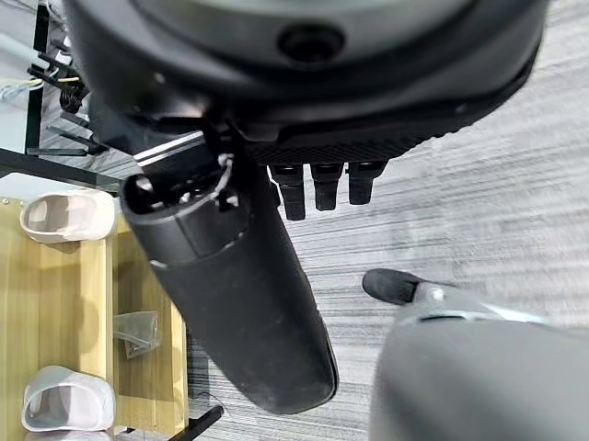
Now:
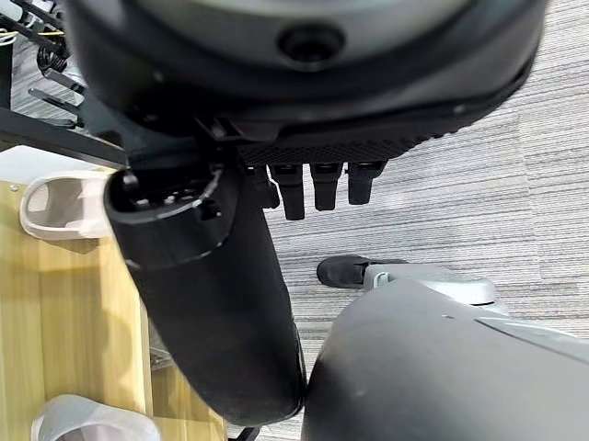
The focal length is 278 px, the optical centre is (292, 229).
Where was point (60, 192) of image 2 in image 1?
[54, 206]
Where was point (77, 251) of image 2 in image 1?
[66, 252]
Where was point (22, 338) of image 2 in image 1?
[23, 320]
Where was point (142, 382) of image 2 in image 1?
[104, 354]
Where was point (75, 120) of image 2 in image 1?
[86, 150]
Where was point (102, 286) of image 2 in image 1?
[81, 278]
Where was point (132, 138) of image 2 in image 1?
on the gripper
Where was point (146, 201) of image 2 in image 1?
on the gripper
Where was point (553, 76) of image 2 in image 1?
hidden
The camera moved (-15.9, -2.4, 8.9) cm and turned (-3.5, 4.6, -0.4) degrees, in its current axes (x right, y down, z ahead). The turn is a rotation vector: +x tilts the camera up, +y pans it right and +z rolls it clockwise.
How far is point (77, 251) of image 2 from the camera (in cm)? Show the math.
In image 1: (66, 252)
Lens distortion: small
Without the rotation = (66, 252) rotated by (3.5, -4.6, 0.4) degrees = (27, 234)
Parallax in x = 27 - 77 = -50 px
Pixels from centre = 27 - 292 = -265 px
Depth = (focal length * move right - pixels from centre * move ahead) / parallax = (278 * (-15.9) - (-265) * 8.9) / (-50) = (-4420.2 - (-2358.5)) / (-50) = -2061.7 / (-50) = 41.2 cm
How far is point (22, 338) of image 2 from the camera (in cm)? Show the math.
In image 1: (23, 320)
Lens distortion: small
Without the rotation = (23, 320) rotated by (3.5, -4.6, 0.4) degrees = (-19, 306)
Parallax in x = -19 - 22 = -41 px
Pixels from centre = -19 - 292 = -311 px
Depth = (focal length * move right - pixels from centre * move ahead) / parallax = (278 * (-15.9) - (-311) * 8.9) / (-41) = (-4420.2 - (-2767.9)) / (-41) = -1652.3 / (-41) = 40.3 cm
